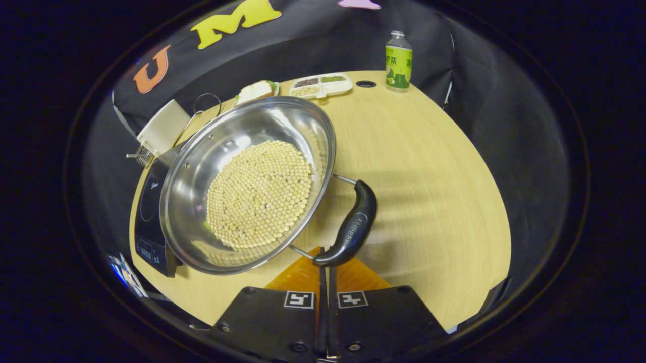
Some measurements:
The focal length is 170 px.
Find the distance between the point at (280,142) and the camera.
About 9.1 inches.
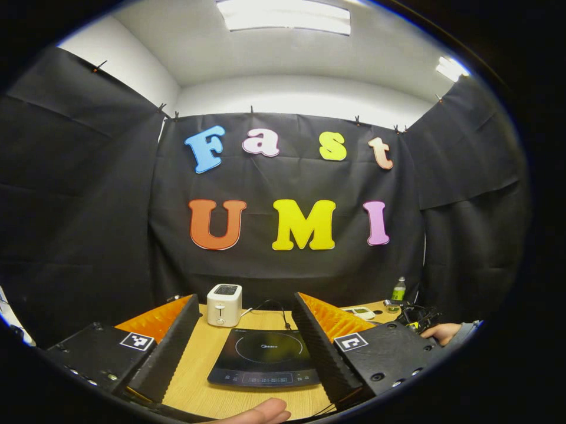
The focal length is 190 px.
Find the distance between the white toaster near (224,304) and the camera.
About 22.5 inches.
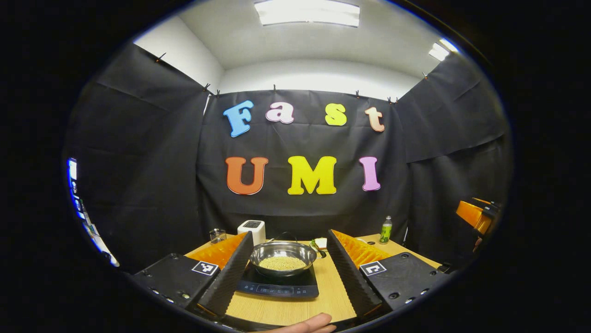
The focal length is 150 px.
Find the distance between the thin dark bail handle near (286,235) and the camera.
About 36.1 inches.
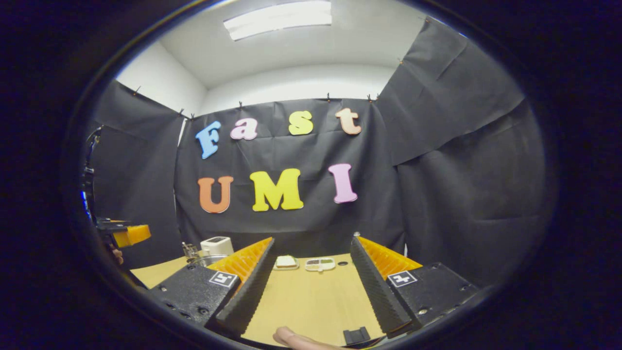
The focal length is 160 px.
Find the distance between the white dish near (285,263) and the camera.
About 28.6 inches.
